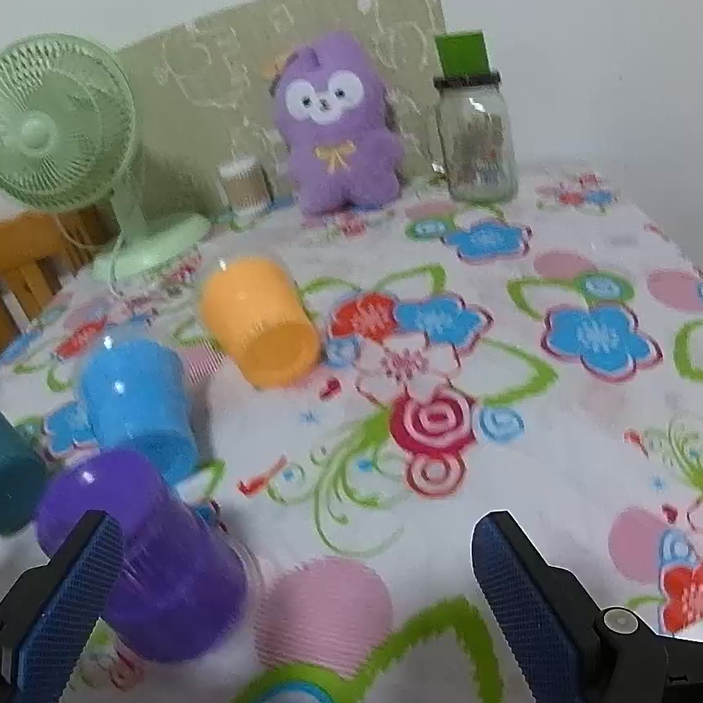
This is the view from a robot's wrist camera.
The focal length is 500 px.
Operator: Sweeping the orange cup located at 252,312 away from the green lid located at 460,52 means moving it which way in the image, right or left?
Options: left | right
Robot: left
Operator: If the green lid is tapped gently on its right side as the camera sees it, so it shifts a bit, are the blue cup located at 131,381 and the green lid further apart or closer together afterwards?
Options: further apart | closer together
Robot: closer together
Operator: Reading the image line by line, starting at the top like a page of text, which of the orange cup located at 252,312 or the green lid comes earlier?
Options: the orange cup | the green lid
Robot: the green lid
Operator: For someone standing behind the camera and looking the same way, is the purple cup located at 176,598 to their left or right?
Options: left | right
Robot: left
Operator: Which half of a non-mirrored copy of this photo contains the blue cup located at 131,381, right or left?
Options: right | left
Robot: left
